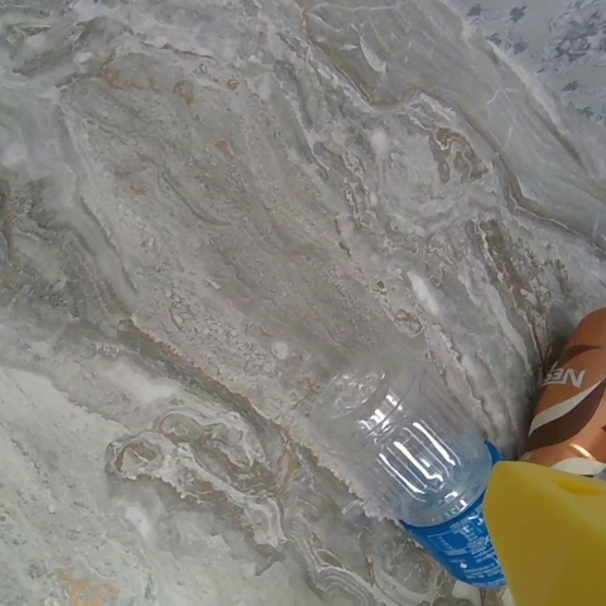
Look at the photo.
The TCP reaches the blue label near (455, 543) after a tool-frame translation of 4.2 inches to the right, 5.3 inches down and 3.8 inches forward.
